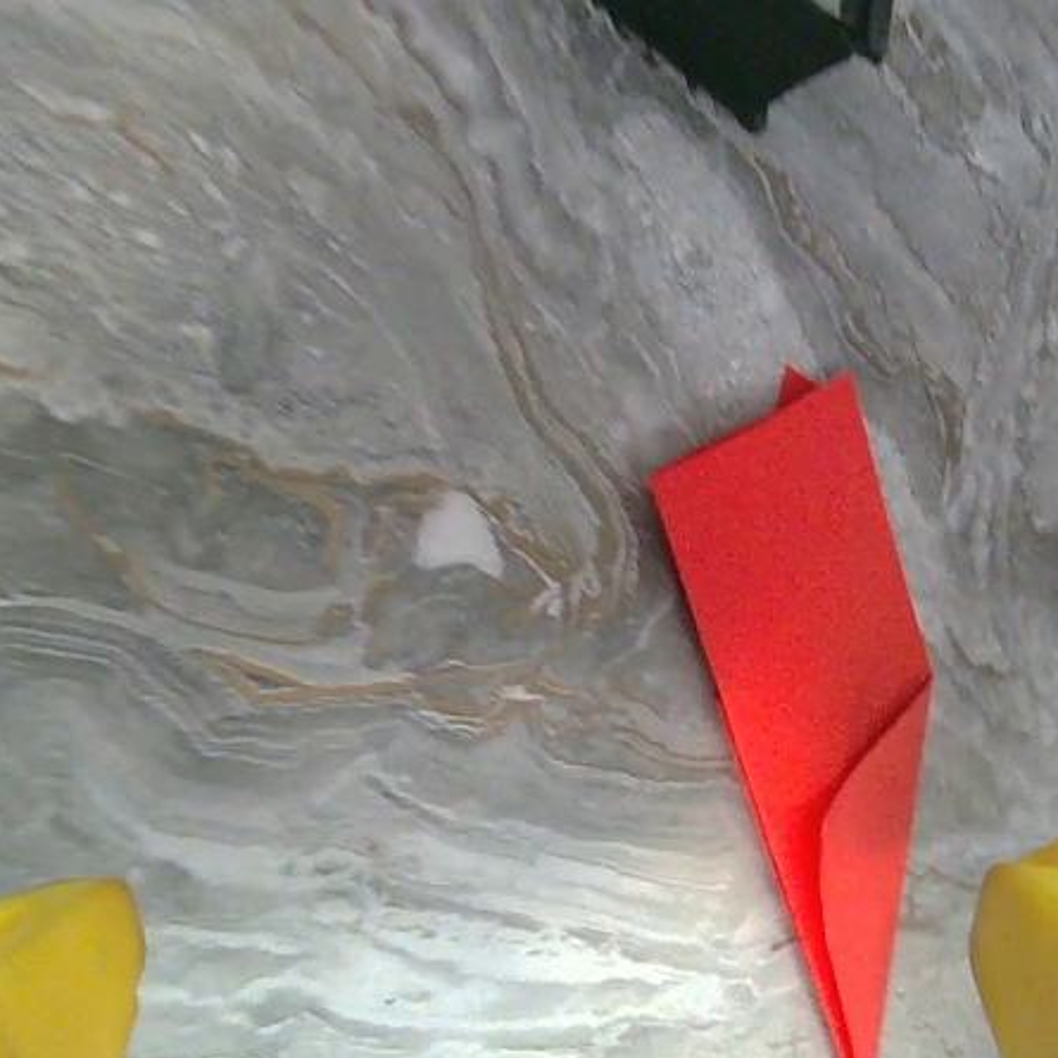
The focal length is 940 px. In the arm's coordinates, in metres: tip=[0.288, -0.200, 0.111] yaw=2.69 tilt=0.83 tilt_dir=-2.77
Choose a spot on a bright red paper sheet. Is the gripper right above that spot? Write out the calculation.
Bright red paper sheet: pixel (811, 690)
Going straight down, the gripper lands at: (234, 817)
Offset right in the picture ≈ 0.161 m
Offset up in the picture ≈ 0.023 m
Picture right, in the arm's axes = (cos(yaw), sin(yaw)) = (cos(2.69), sin(2.69)) = (-0.900, 0.436)
Picture up, in the arm's axes = (-sin(yaw), cos(yaw)) = (-0.436, -0.900)
Move = offset right × picture right + offset up × picture up = 0.161 × (-0.900, 0.436) + 0.023 × (-0.436, -0.900) = (-0.155, 0.049) m
Target = tip + move = (0.288, -0.200) + (-0.155, 0.049) = (0.133, -0.151) m
Length of the move = √((-0.155)² + 0.049²) = 0.163 m
Lined up (within 0.02 m)? 0.163 ≥ 0.02, so no
